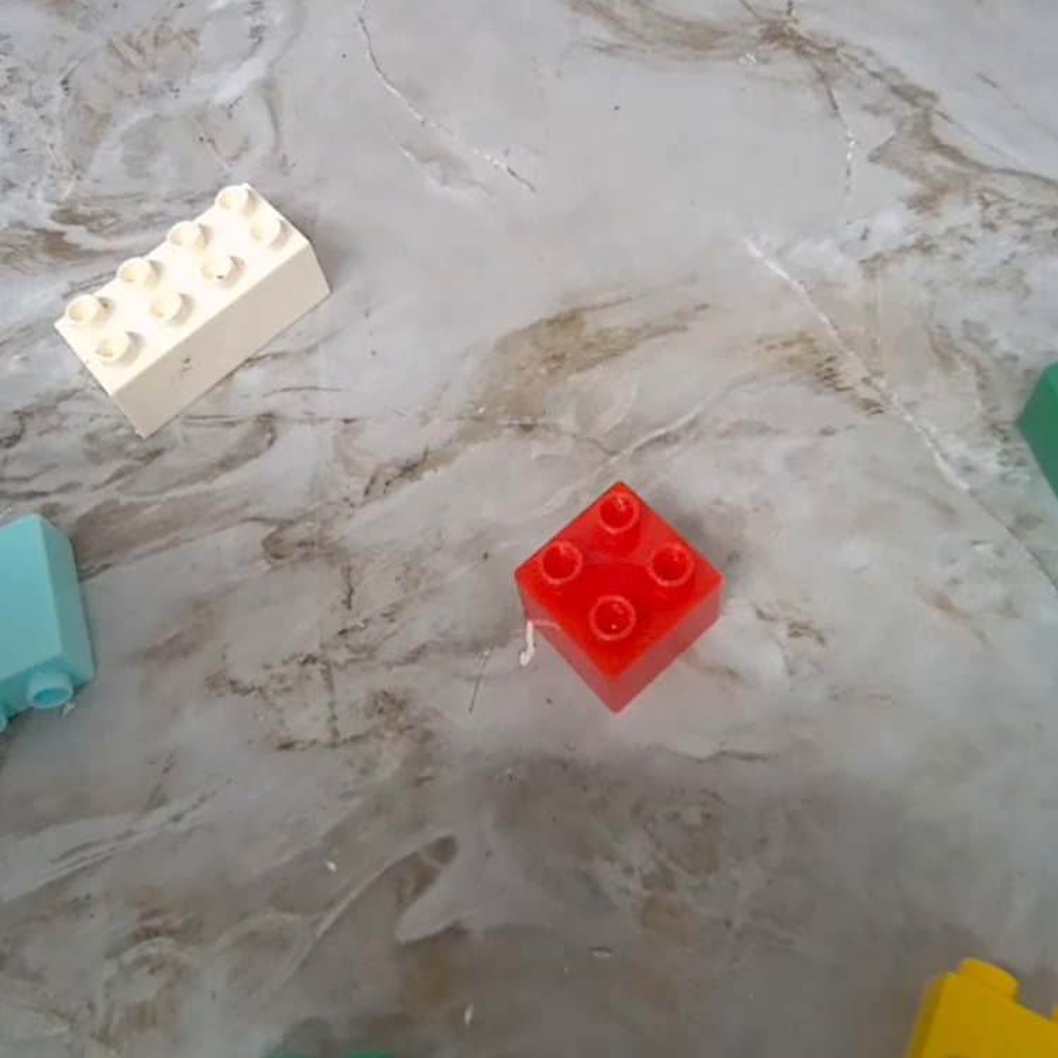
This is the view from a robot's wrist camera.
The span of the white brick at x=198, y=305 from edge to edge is 3.6 cm.
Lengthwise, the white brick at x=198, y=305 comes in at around 6.3 cm.
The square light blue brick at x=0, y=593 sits 22.1 cm from the camera.
